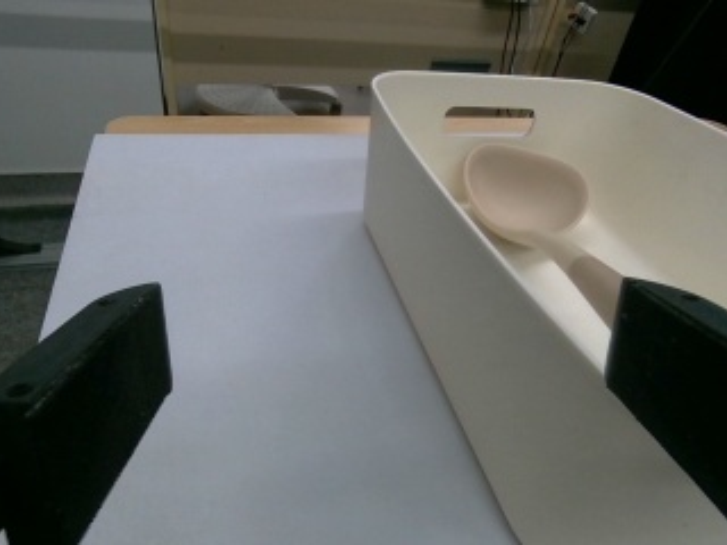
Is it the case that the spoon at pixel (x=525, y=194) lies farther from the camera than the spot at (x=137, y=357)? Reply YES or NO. YES
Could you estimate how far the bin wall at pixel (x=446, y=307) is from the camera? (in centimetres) 21.0
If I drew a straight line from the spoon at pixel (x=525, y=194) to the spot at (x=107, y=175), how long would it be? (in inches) 11.8
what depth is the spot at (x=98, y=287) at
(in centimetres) 25.5
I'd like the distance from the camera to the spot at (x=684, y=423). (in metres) 0.079
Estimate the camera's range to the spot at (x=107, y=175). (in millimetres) 345
